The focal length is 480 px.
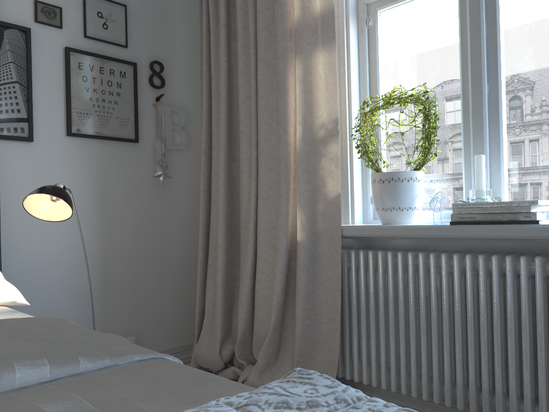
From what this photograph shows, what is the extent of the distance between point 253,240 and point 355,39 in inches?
40.1

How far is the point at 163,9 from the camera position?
8.60 feet

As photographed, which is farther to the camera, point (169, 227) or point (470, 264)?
point (169, 227)

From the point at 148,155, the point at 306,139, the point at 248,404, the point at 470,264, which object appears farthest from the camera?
the point at 148,155

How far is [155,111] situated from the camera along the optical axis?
255 cm

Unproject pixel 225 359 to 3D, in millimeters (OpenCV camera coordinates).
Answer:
(-230, 686, 2252)

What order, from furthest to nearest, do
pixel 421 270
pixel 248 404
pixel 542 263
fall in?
pixel 421 270, pixel 542 263, pixel 248 404

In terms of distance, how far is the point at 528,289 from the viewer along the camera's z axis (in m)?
1.50

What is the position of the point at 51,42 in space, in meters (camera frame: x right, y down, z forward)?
(-1.02, -0.79, 2.19)

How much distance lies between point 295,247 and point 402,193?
1.69 ft

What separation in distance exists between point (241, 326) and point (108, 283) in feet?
2.36

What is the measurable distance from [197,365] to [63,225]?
3.06 feet

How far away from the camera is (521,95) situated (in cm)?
174

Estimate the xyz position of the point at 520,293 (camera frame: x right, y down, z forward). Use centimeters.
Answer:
(78, 25, 151)

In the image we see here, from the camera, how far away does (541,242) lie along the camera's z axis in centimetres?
156

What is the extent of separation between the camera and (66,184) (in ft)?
7.29

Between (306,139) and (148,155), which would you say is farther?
(148,155)

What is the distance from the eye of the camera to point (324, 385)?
55 centimetres

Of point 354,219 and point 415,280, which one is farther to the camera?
point 354,219

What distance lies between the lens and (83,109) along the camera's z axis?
7.48ft

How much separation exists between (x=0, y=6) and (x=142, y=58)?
0.68 metres

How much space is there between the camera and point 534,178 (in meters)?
1.72

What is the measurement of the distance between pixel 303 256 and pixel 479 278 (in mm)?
683
